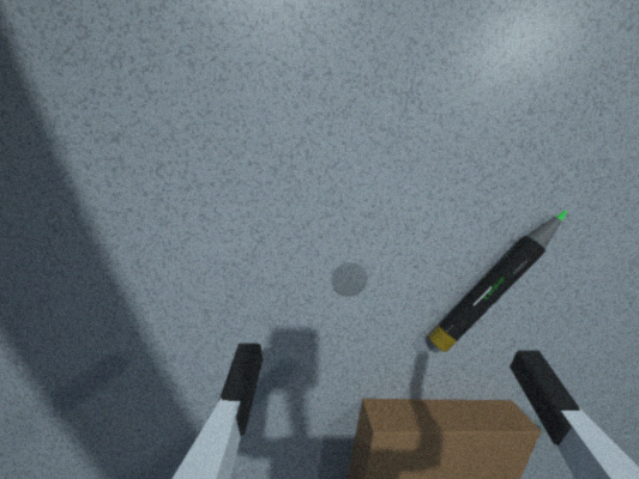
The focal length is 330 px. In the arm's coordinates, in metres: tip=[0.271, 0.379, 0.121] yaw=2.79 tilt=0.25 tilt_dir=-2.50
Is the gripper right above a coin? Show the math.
Coin: pixel (350, 279)
Spot straight below the gripper: (345, 275)
Error right in the image ≈ 0.005 m
Error up in the image ≈ -0.004 m
Image right, in the arm's axes = (cos(yaw), sin(yaw)) = (cos(2.79), sin(2.79)) = (-0.939, 0.344)
Image up, in the arm's axes = (-sin(yaw), cos(yaw)) = (-0.344, -0.939)
Move = error right × image right + error up × image up = 0.005 × (-0.939, 0.344) + (-0.004) × (-0.344, -0.939) = (-0.003, 0.005) m
Target = tip + move = (0.271, 0.379) + (-0.003, 0.005) = (0.268, 0.384) m
Length of the move = √((-0.003)² + 0.005²) = 0.006 m
Lined up (within 0.02 m)? 0.006 < 0.02, so yes
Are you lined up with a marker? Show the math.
Marker: pixel (494, 285)
Spot straight below the gripper: (345, 275)
Error right in the image ≈ 0.106 m
Error up in the image ≈ -0.006 m
Image right, in the arm's axes = (cos(yaw), sin(yaw)) = (cos(2.79), sin(2.79)) = (-0.939, 0.344)
Image up, in the arm's axes = (-sin(yaw), cos(yaw)) = (-0.344, -0.939)
Move = error right × image right + error up × image up = 0.106 × (-0.939, 0.344) + (-0.006) × (-0.344, -0.939) = (-0.097, 0.042) m
Target = tip + move = (0.271, 0.379) + (-0.097, 0.042) = (0.174, 0.421) m
Length of the move = √((-0.097)² + 0.042²) = 0.106 m
Lined up (within 0.02 m)? 0.106 ≥ 0.02, so no
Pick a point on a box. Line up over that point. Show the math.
Box: pixel (433, 471)
Spot straight below the gripper: (345, 275)
Error right in the image ≈ 0.073 m
Error up in the image ≈ -0.159 m
Image right, in the arm's axes = (cos(yaw), sin(yaw)) = (cos(2.79), sin(2.79)) = (-0.939, 0.344)
Image up, in the arm's axes = (-sin(yaw), cos(yaw)) = (-0.344, -0.939)
Move = error right × image right + error up × image up = 0.073 × (-0.939, 0.344) + (-0.159) × (-0.344, -0.939) = (-0.014, 0.174) m
Target = tip + move = (0.271, 0.379) + (-0.014, 0.174) = (0.257, 0.553) m
Length of the move = √((-0.014)² + 0.174²) = 0.175 m
Lined up before moving (within 0.02 m)? 0.175 ≥ 0.02, so no
